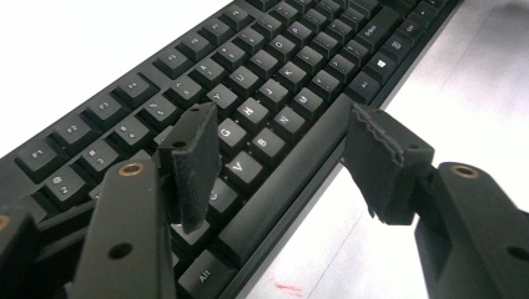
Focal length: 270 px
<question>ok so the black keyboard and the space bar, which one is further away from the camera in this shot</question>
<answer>black keyboard</answer>
